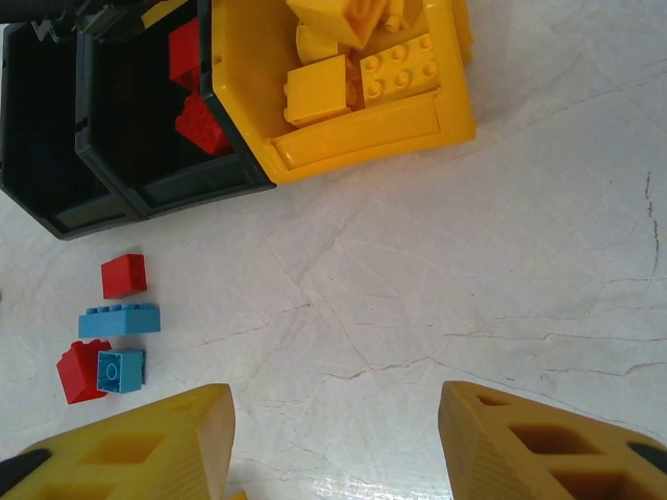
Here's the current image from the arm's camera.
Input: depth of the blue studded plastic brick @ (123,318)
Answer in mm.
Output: 312 mm
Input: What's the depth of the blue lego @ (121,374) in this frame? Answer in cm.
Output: 32 cm
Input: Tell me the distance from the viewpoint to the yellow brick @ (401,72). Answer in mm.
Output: 221 mm
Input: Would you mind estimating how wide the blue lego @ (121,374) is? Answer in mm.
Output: 39 mm
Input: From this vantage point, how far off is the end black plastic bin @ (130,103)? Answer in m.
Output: 0.30 m
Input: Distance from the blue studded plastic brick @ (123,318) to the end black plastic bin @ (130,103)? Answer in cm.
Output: 16 cm
